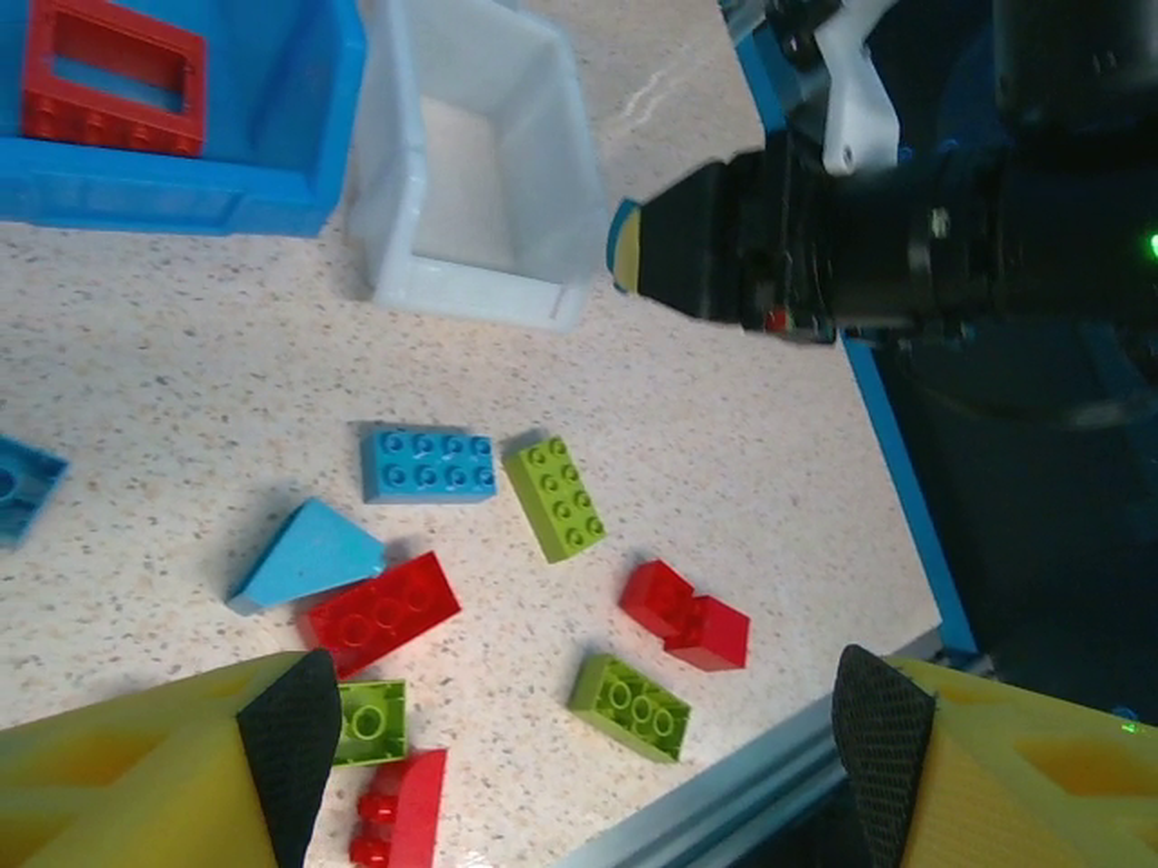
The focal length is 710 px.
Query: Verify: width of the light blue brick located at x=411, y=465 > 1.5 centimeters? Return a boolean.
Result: true
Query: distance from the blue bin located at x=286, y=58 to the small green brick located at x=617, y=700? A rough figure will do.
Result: approx. 35 centimeters
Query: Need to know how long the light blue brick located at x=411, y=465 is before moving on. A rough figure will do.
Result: approx. 6 centimeters
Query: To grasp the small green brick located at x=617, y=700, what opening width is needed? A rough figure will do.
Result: approx. 4 centimeters
